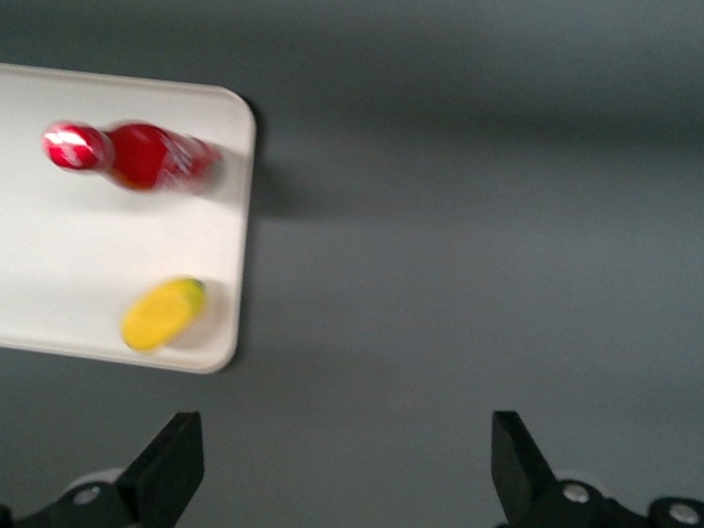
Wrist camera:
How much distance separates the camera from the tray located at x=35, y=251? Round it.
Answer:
48 centimetres
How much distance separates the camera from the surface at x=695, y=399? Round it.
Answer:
45 centimetres
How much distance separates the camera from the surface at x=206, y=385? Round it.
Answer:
49 centimetres
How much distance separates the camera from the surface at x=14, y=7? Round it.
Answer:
46 centimetres
